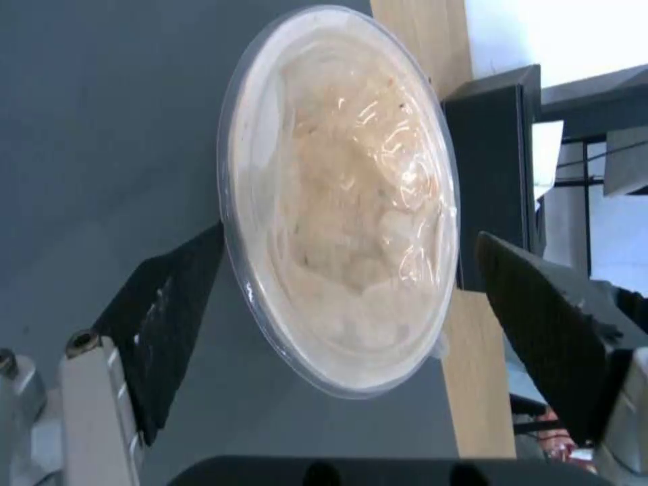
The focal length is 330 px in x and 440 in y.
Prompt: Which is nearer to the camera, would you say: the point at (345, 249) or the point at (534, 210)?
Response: point at (345, 249)

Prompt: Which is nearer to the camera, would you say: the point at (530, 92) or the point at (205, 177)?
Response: point at (205, 177)

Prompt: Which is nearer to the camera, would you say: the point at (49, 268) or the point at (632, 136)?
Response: point at (49, 268)

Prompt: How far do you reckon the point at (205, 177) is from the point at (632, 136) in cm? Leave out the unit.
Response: 174.9

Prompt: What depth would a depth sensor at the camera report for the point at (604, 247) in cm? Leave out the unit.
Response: 220.8

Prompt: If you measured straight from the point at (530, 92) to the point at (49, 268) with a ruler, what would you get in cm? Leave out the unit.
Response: 44.3

